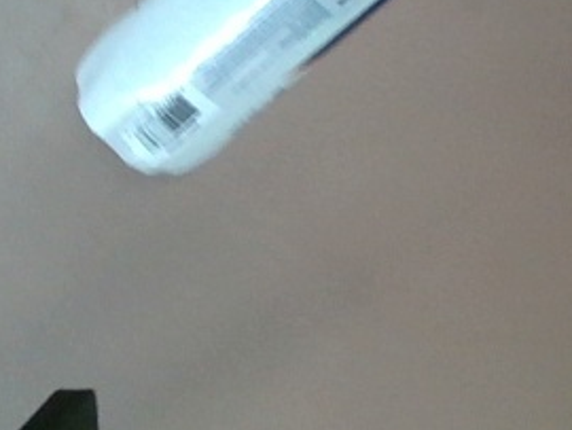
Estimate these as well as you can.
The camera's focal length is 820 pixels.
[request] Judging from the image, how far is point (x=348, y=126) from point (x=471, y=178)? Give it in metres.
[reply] 0.073 metres
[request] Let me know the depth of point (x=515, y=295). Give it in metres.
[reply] 0.469 metres
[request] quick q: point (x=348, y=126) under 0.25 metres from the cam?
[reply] No
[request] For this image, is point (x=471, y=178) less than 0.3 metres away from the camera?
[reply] No
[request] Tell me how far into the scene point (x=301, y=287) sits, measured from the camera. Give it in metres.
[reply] 0.485 metres
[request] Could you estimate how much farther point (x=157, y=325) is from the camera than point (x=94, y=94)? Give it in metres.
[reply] 0.133 metres
